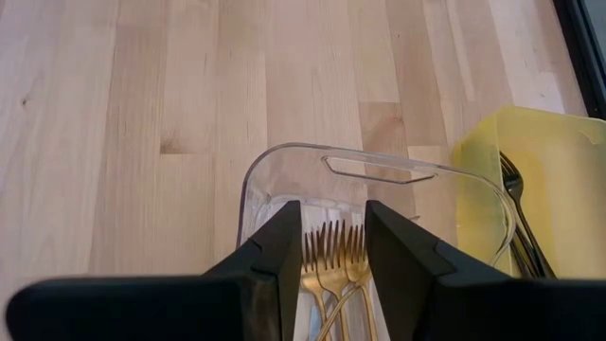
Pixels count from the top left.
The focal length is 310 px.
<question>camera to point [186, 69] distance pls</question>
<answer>Maybe 29.2cm.</answer>
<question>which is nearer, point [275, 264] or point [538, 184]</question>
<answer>It's point [275, 264].</answer>
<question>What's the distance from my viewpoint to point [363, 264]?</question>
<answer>Roughly 26.6cm.</answer>
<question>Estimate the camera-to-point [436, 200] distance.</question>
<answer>Point [436, 200] sits about 30.0cm away.</answer>
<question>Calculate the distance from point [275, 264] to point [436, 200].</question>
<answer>Around 27.3cm.</answer>
